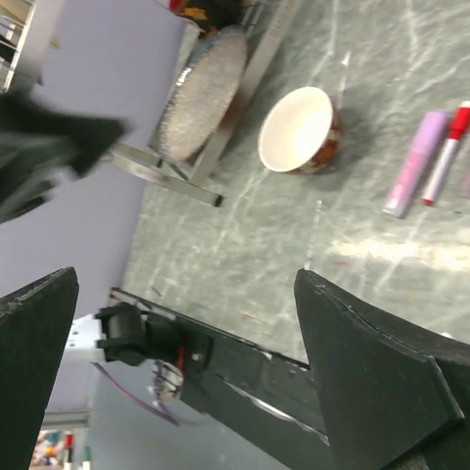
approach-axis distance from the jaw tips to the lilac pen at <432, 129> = 265 millimetres
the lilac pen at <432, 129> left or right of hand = right
